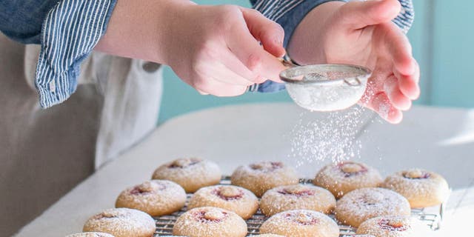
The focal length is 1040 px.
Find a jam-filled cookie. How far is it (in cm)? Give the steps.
Pixel: (369, 205)
Edge pixels: (334, 210), (407, 201)
Size in the image = sqrt((407 - 334)**2 + (210 - 201)**2) = 74 px
Real size ~ 6.5 cm
Distance from the camera = focal length * real size / size in the image = 1040 * 6.5 / 74 = 91.4 cm
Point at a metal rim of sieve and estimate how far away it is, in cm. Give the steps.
Pixel: (324, 69)
Edge pixels: (280, 74), (371, 74)
Size in the image = 371 - 280 = 91 px
Real size ~ 7.0 cm
Distance from the camera = focal length * real size / size in the image = 1040 * 7.0 / 91 = 80.0 cm
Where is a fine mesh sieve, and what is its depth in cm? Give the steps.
Pixel: (325, 85)
Edge pixels: (285, 84), (366, 86)
Size in the image = sqrt((366 - 285)**2 + (86 - 84)**2) = 81 px
Real size ~ 6.1 cm
Distance from the camera = focal length * real size / size in the image = 1040 * 6.1 / 81 = 78.3 cm
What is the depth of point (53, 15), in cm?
83.5
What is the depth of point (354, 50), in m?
0.864
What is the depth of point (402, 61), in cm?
79.1
